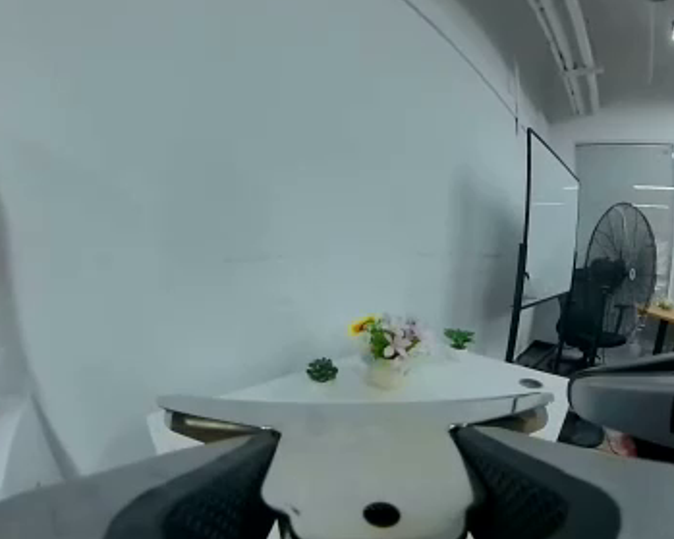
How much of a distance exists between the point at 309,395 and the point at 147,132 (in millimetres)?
670

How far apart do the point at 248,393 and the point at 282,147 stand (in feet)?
2.017

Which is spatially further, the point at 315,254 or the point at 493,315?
the point at 493,315

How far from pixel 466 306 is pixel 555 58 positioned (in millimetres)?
2146

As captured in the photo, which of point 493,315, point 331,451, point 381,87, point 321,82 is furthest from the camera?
point 493,315

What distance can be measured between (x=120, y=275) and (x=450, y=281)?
129.8 centimetres

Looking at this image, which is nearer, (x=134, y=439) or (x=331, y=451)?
(x=331, y=451)

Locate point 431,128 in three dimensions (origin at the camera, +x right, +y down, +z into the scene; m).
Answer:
(0.394, -0.610, 1.154)

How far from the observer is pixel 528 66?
6.951 ft

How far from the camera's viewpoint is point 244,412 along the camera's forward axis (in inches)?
4.43

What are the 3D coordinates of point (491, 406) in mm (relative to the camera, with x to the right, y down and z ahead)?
(70, 62, 113)

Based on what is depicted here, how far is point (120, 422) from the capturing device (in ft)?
1.684

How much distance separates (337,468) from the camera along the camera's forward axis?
0.289ft

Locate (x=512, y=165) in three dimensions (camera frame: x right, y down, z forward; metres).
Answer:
(1.256, -0.781, 1.856)

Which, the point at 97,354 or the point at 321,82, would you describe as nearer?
the point at 97,354

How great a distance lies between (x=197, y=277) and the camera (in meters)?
0.625

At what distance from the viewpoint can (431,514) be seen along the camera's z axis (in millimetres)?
70

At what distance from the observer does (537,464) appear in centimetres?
6.4

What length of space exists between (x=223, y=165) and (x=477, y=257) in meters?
1.406

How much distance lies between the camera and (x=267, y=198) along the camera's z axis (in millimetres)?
719

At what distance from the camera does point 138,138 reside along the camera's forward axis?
1.688 feet

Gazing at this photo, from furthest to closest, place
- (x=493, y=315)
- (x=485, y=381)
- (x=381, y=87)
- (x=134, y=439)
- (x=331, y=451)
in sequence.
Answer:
(x=493, y=315) > (x=381, y=87) > (x=485, y=381) > (x=134, y=439) > (x=331, y=451)

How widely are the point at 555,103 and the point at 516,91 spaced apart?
1332 millimetres
